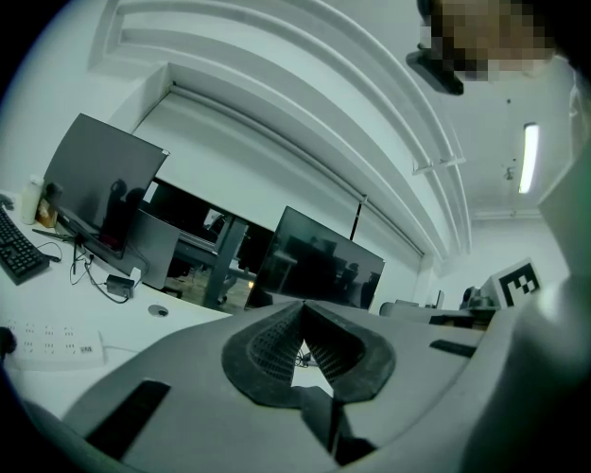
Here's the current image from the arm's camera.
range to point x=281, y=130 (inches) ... 31
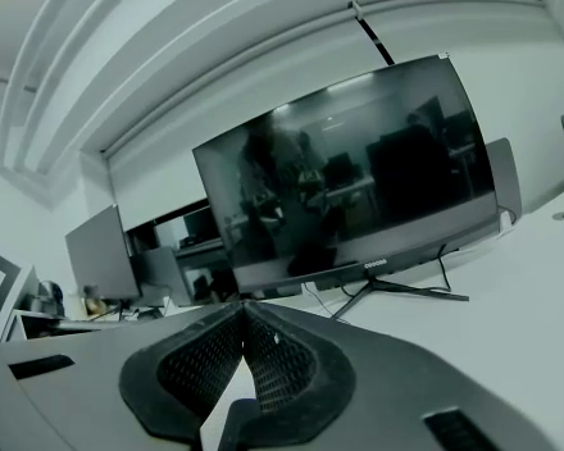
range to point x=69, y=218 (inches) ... 35
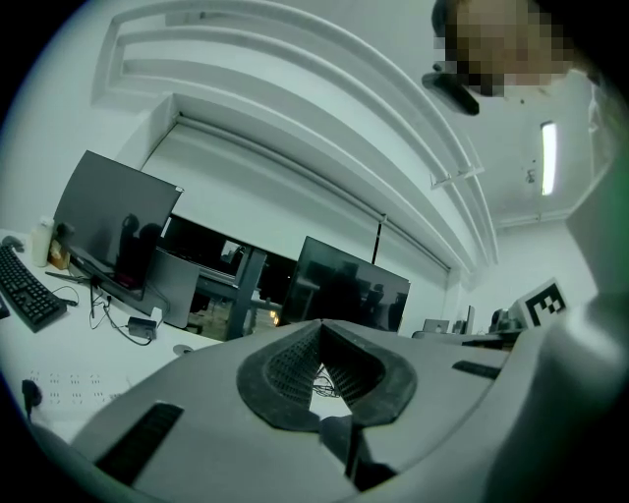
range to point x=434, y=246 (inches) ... 56
